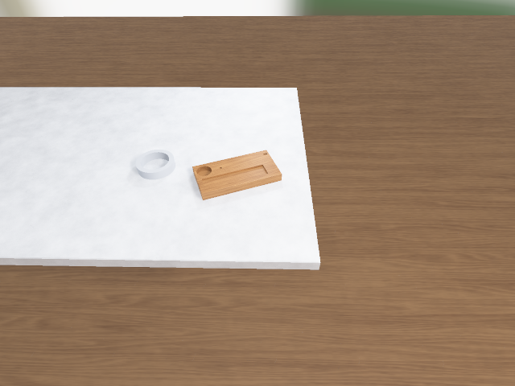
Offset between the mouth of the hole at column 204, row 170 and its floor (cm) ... 1.5
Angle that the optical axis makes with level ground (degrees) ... 44
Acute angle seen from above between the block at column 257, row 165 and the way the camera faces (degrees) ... 71
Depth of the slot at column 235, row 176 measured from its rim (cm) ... 0.6
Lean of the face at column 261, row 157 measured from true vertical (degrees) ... 89
